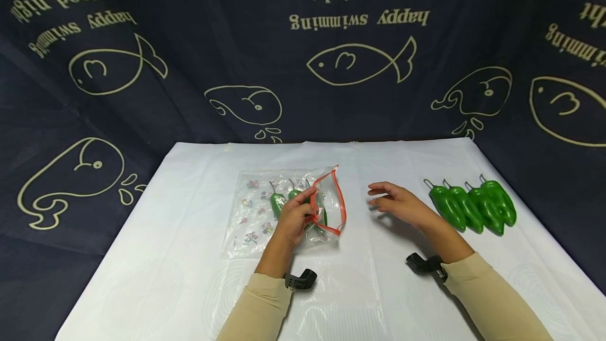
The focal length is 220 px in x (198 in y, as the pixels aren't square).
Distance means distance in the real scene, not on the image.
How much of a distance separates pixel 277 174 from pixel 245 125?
0.20 metres

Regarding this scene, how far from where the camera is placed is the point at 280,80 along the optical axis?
530 mm

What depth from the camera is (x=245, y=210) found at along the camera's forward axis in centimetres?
56.0

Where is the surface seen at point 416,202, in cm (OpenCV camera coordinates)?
(21.2, 6.7, 41.4)

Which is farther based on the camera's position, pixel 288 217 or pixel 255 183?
pixel 255 183

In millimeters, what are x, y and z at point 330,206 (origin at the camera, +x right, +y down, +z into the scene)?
(69, 101, 562)

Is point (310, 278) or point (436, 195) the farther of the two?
point (436, 195)

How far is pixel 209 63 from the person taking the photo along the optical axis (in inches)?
19.94

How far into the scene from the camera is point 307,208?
0.45 metres

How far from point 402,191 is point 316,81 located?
1.111ft

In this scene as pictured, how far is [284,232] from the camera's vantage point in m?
0.42

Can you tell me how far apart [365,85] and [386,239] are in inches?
15.98

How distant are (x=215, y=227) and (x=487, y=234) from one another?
0.62m

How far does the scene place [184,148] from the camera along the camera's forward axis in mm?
760

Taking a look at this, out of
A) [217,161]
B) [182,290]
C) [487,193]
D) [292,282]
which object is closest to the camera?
[292,282]

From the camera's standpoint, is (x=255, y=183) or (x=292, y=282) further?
(x=255, y=183)

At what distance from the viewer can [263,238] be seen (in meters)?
0.52

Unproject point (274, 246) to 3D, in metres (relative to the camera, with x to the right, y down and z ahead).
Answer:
(-0.054, 0.159, 0.416)

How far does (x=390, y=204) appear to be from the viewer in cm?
43.3

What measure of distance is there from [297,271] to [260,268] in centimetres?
9.3

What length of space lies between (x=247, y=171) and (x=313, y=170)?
191 millimetres

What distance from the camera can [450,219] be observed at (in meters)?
0.51

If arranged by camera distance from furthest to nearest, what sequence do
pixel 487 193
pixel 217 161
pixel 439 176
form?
pixel 217 161 > pixel 439 176 > pixel 487 193
